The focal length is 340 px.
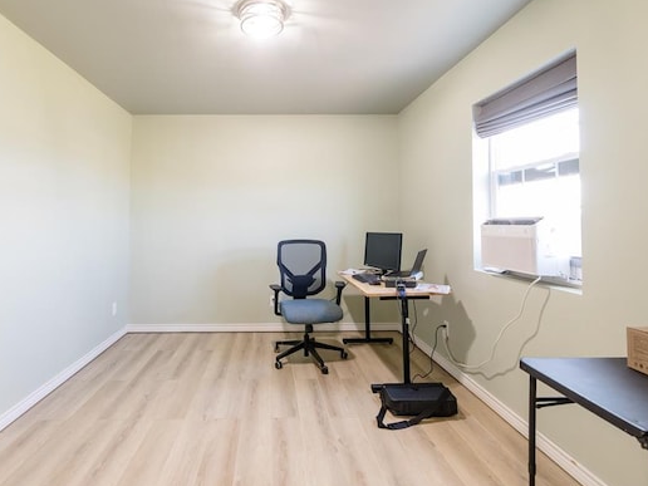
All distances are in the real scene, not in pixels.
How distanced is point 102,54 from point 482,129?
111 inches

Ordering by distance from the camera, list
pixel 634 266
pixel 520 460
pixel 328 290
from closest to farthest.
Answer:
pixel 634 266, pixel 520 460, pixel 328 290

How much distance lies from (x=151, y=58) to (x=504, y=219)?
2746 millimetres

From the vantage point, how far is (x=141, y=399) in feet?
7.78

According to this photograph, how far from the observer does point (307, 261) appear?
3242 millimetres

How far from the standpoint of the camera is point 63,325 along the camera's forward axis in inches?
104

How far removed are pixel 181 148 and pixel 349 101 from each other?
77.1 inches

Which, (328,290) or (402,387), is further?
(328,290)

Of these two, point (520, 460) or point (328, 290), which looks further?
point (328, 290)

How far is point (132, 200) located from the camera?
12.4ft

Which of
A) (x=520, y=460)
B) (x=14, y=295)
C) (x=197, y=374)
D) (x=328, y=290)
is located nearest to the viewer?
(x=520, y=460)

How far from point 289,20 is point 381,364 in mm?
2736

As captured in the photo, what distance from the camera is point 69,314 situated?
2716 millimetres

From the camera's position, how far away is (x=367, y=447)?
1881mm

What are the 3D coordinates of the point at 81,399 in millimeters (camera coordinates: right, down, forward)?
(-1705, 1099, 2362)

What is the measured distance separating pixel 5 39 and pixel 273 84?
70.7 inches

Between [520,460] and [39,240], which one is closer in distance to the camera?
[520,460]

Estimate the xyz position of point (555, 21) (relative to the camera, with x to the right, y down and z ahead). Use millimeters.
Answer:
(1188, -1136, 1740)

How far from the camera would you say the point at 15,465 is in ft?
5.62

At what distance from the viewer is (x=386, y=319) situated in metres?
3.99

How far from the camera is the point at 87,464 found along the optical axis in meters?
1.72

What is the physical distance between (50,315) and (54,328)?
0.38 feet

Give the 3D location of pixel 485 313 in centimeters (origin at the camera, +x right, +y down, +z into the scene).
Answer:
(111, 48, 236)
